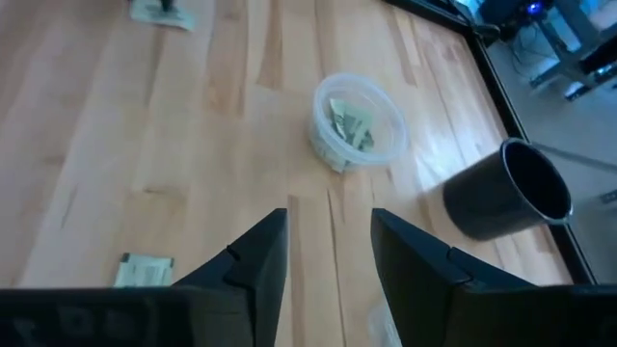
Does the black cup stretch wider than 17 centimeters? Return a boolean.
Answer: False
